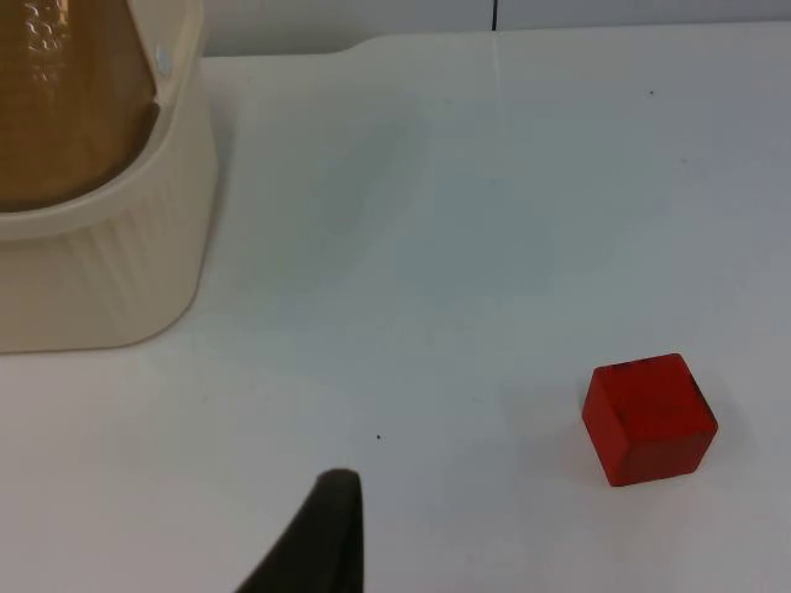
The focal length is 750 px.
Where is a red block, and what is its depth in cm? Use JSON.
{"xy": [649, 419], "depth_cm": 37.2}
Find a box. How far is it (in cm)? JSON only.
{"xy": [105, 264], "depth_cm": 42.1}
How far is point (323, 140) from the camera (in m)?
0.62
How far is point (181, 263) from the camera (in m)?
0.47
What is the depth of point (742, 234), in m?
0.53
